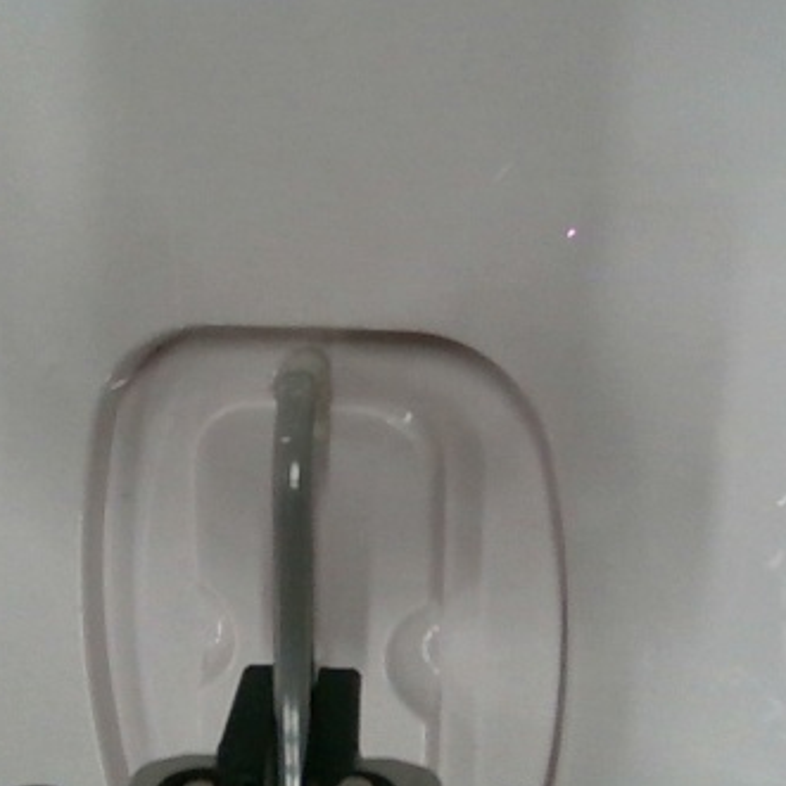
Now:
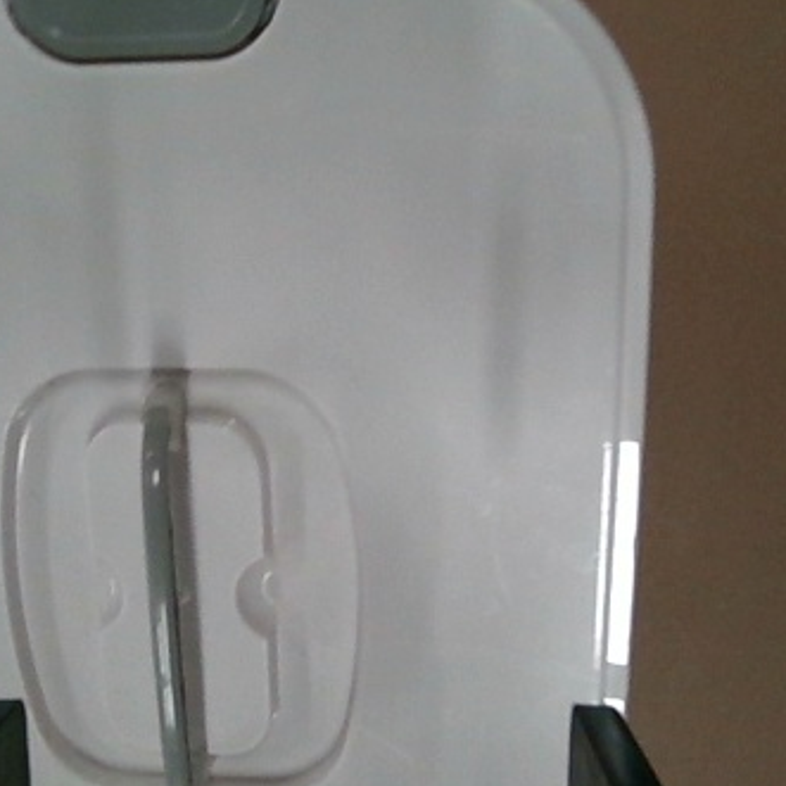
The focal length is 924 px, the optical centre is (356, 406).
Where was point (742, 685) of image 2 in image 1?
out of view
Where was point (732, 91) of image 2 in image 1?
out of view
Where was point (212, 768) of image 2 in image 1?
out of view
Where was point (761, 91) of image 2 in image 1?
out of view
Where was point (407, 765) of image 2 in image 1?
out of view
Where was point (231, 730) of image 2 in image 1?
out of view
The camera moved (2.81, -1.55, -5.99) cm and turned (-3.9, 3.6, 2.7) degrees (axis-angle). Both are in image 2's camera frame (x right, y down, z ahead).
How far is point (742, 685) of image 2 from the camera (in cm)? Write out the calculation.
Match in image 1: out of view, so can't triangulate
Estimated depth ≈ 39.0 cm
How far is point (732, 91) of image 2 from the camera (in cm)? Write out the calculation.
Match in image 1: out of view, so can't triangulate
Estimated depth ≈ 33.9 cm
